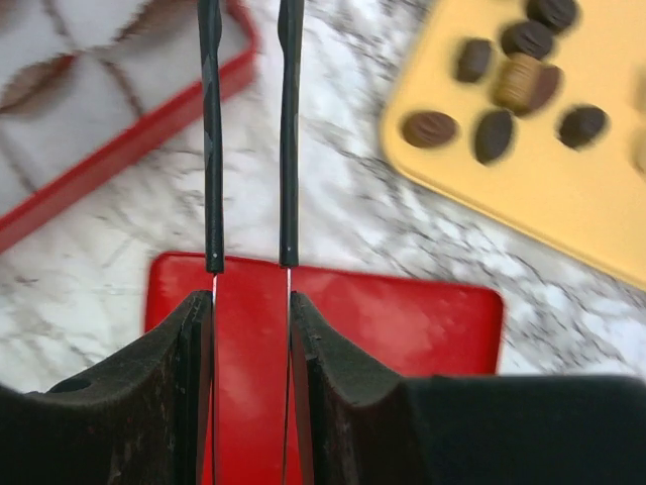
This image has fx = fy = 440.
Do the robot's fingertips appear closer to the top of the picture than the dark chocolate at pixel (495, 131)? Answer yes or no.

No.

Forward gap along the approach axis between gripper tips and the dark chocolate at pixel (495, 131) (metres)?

About 0.157 metres.

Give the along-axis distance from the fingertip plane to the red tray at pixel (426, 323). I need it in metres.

About 0.076 metres.

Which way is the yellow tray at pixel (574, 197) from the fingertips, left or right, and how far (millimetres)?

222 millimetres to the right.

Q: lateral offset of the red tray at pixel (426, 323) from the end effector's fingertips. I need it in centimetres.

11.9 centimetres to the right.

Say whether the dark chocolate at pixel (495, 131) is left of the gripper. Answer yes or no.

No.

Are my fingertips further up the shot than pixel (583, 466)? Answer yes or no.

Yes.

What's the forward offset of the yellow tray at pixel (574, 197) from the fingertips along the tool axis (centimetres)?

About 14.0 centimetres.

